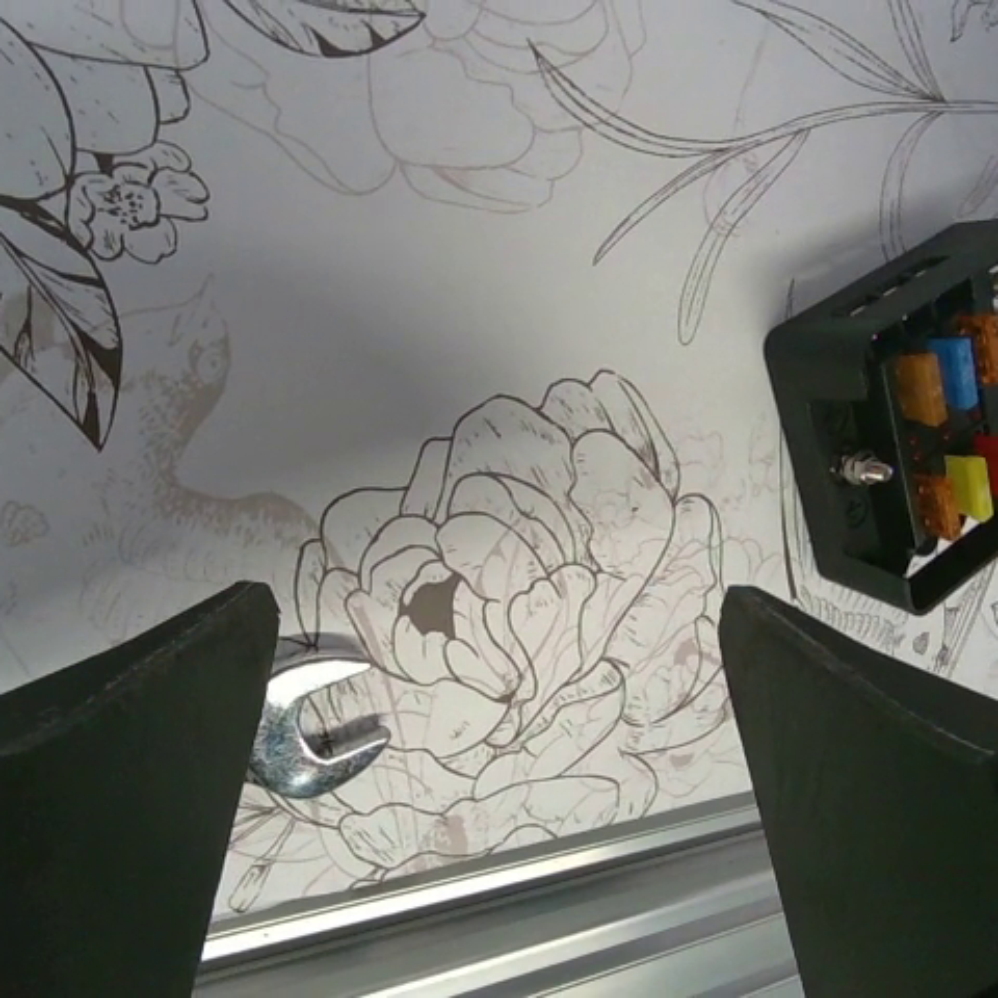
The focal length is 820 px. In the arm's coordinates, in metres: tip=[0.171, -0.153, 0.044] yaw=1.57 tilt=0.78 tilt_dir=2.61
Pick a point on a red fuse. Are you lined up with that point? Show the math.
Red fuse: at (994, 448)
Where the gripper would land if lowered vertically: (395, 544)
Gap right in the image ≈ 0.165 m
Gap up in the image ≈ 0.015 m
Image right, in the arm's axes = (cos(yaw), sin(yaw)) = (cos(1.57), sin(1.57)) = (0.001, 1.000)
Image up, in the arm's axes = (-sin(yaw), cos(yaw)) = (-1.000, 0.001)
Move = gap right × image right + gap up × image up = 0.165 × (0.001, 1.000) + 0.015 × (-1.000, 0.001) = (-0.015, 0.165) m
Goal = tip + move = (0.171, -0.153) + (-0.015, 0.165) = (0.156, 0.012) m
Length of the move = √((-0.015)² + 0.165²) = 0.166 m
Lined up (within 0.02 m)? 0.166 ≥ 0.02, so no
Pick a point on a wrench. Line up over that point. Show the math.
Wrench: at (287, 768)
Where the gripper would land if lowered vertically: (395, 544)
Gap right in the image ≈ -0.029 m
Gap up in the image ≈ -0.046 m
Image right, in the arm's axes = (cos(yaw), sin(yaw)) = (cos(1.57), sin(1.57)) = (0.001, 1.000)
Image up, in the arm's axes = (-sin(yaw), cos(yaw)) = (-1.000, 0.001)
Move = gap right × image right + gap up × image up = -0.029 × (0.001, 1.000) + (-0.046) × (-1.000, 0.001) = (0.046, -0.029) m
Goal = tip + move = (0.171, -0.153) + (0.046, -0.029) = (0.217, -0.182) m
Length of the move = √(0.046² + (-0.029)²) = 0.054 m
Lined up to begin with (within 0.02 m)? 0.054 ≥ 0.02, so no
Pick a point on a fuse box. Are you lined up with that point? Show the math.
Fuse box: at (911, 425)
Where the gripper would land if lowered vertically: (395, 544)
Gap right in the image ≈ 0.136 m
Gap up in the image ≈ 0.022 m
Image right, in the arm's axes = (cos(yaw), sin(yaw)) = (cos(1.57), sin(1.57)) = (0.001, 1.000)
Image up, in the arm's axes = (-sin(yaw), cos(yaw)) = (-1.000, 0.001)
Move = gap right × image right + gap up × image up = 0.136 × (0.001, 1.000) + 0.022 × (-1.000, 0.001) = (-0.022, 0.136) m
Goal = tip + move = (0.171, -0.153) + (-0.022, 0.136) = (0.149, -0.017) m
Length of the move = √((-0.022)² + 0.136²) = 0.138 m
Lined up (within 0.02 m)? 0.138 ≥ 0.02, so no
